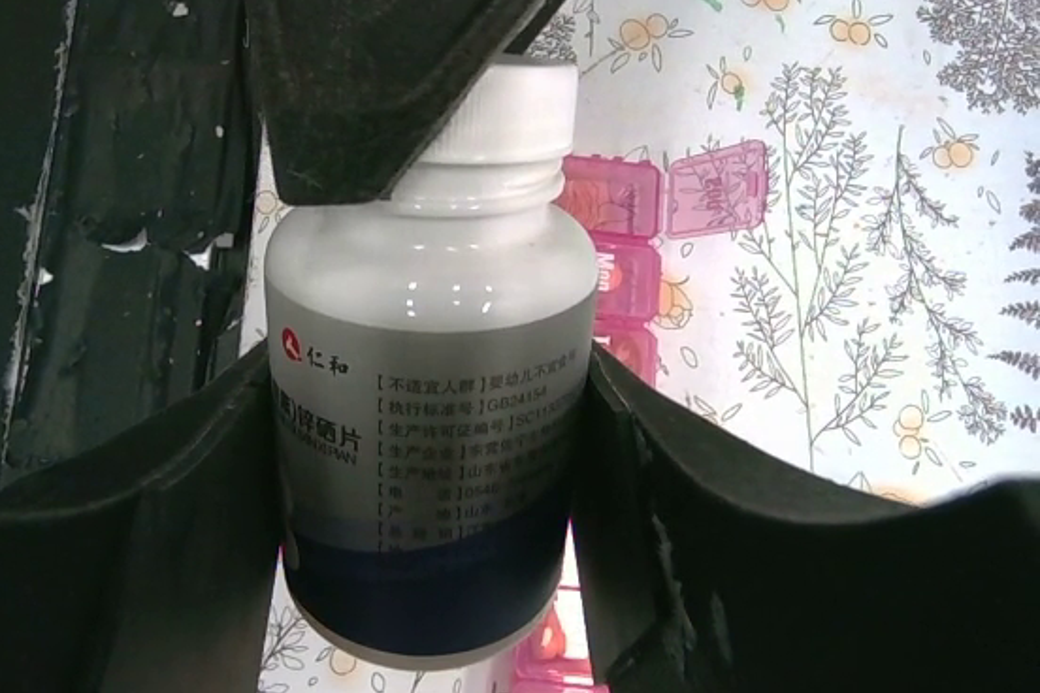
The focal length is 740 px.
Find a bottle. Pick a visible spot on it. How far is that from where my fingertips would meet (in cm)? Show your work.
Where the fingertips would meet: pixel (430, 348), depth ≈ 14.9 cm
Bottle: pixel (430, 306), depth ≈ 9.1 cm
Ahead = object depth − fingertip depth = 9.1 − 14.9 = -5.8 cm
Right of the fingertips ≈ 0.0 cm
Down from the fingertips ≈ -1.3 cm
Total distance = √(ahead² + right² + down²) = √((-5.8)² + 0.0² + (-1.3)²) = 5.9 cm
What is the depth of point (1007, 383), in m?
0.270
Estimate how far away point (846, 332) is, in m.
0.271
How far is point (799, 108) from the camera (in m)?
0.286
